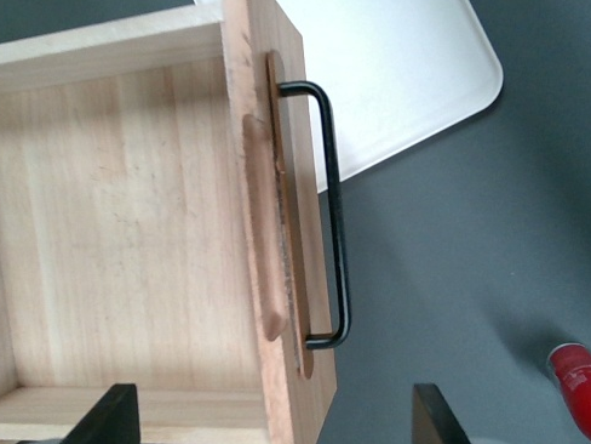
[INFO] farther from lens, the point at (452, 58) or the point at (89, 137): the point at (452, 58)
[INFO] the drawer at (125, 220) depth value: 15.4 inches
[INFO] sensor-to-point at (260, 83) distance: 10.5 inches
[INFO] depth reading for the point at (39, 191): 16.1 inches
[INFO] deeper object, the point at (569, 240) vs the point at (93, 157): the point at (569, 240)
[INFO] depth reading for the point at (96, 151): 15.5 inches
